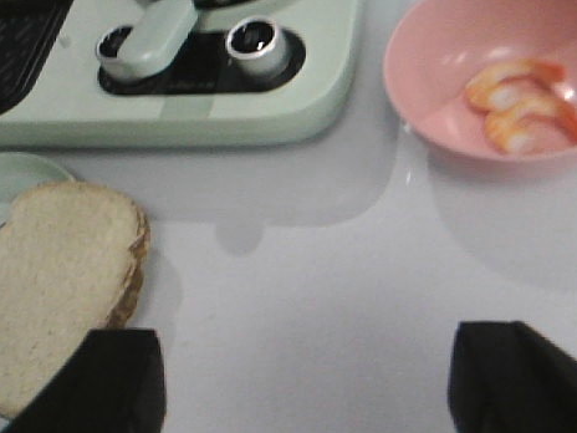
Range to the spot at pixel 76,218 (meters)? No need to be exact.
0.36 m
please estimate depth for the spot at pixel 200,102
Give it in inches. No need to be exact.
14 in
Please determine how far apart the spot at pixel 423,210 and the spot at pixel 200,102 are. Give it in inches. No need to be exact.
5 in
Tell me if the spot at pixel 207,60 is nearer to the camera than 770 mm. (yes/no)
yes
